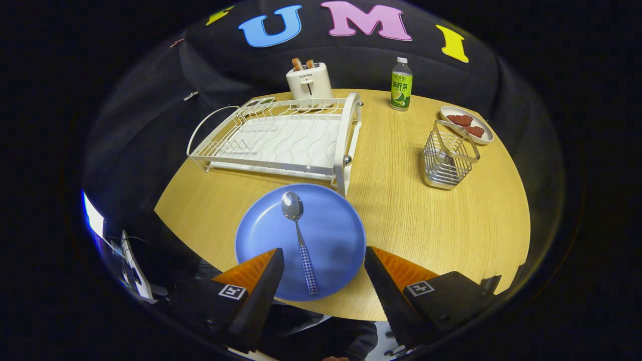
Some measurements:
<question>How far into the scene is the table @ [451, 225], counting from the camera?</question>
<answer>20.5 cm</answer>
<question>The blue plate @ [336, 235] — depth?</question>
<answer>21.0 cm</answer>
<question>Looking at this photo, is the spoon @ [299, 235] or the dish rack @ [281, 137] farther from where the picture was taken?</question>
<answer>the dish rack</answer>
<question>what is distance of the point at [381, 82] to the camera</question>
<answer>55.3 cm</answer>
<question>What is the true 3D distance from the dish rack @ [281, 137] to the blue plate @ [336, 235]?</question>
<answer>31.1 cm</answer>
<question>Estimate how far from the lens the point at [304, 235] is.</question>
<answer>22.3 cm</answer>
